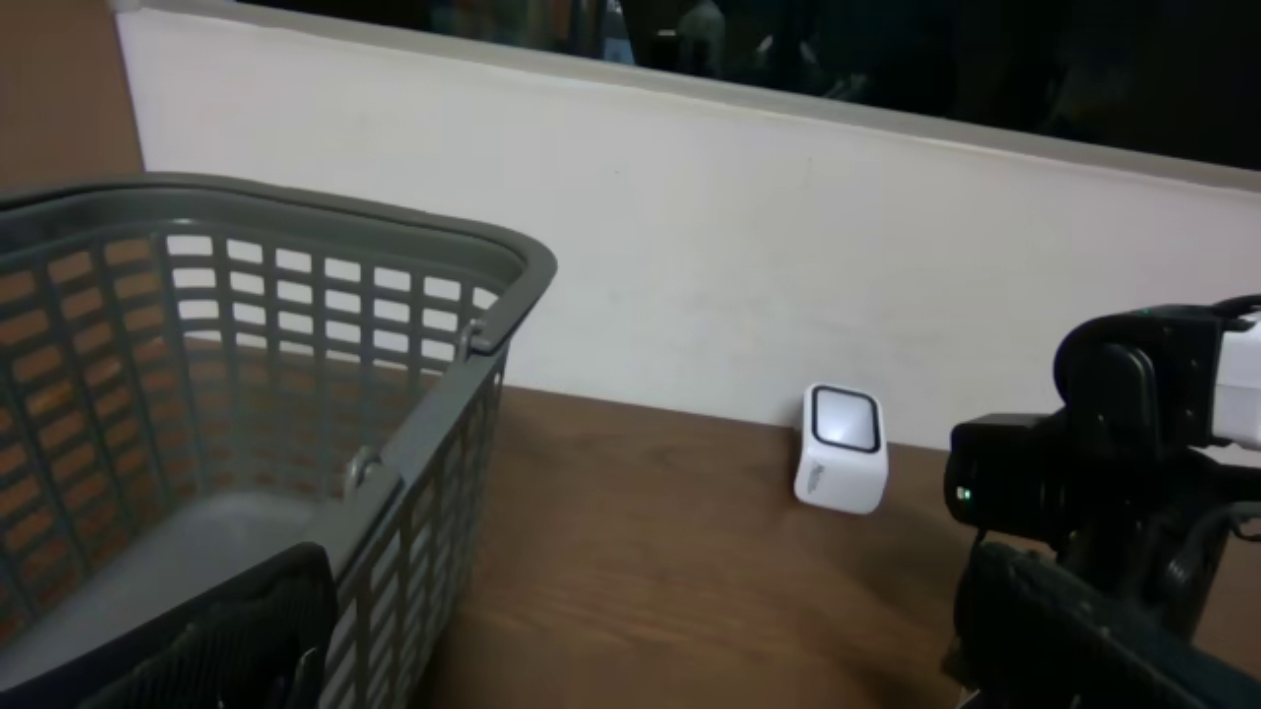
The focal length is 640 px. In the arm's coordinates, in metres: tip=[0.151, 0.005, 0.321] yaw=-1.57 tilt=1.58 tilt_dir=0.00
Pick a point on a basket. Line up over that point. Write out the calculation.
Basket: pixel (257, 327)
Going straight down, the gripper lands: below the image
Error right in the image ≈ -0.247 m
Error up in the image ≈ 0.342 m
Image right, in the arm's axes = (cos(yaw), sin(yaw)) = (cos(-1.57), sin(-1.57)) = (0.001, -1.000)
Image up, in the arm's axes = (-sin(yaw), cos(yaw)) = (1.000, 0.001)
Move = error right · image right + error up · image up = -0.247 · (0.001, -1.000) + 0.342 · (1.000, 0.001) = (0.342, 0.247) m
Target = tip + move = (0.151, 0.005) + (0.342, 0.247) = (0.493, 0.252) m
Length of the move = √(0.342² + 0.247²) = 0.422 m
Lined up before moving (within 0.02 m)? 0.422 ≥ 0.02, so no
